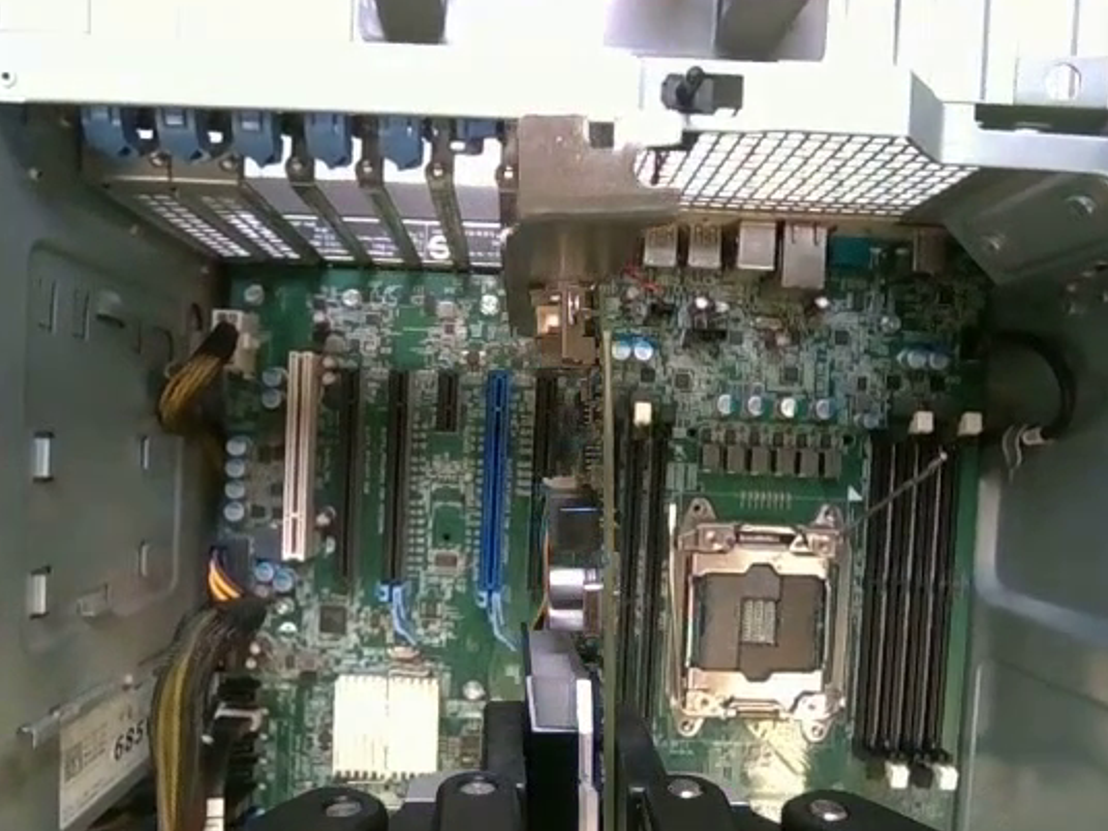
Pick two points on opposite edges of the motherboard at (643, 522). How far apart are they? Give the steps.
Real size ≈ 31.6 cm
Opposite edges: (221, 508), (969, 533)
Apparent size = √((969 - 221)² + (533 - 508)²) = 748 px
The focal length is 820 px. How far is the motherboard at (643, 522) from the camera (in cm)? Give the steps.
Depth = focal length × real size / apparent size = 820 × 31.6 / 748 = 34.6 cm
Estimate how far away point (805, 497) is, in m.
0.346
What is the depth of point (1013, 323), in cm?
32.7
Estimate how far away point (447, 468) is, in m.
0.345
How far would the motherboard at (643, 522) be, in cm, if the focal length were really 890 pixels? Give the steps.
Depth = focal length × real size / apparent size = 890 × 31.6 / 748 = 37.6 cm
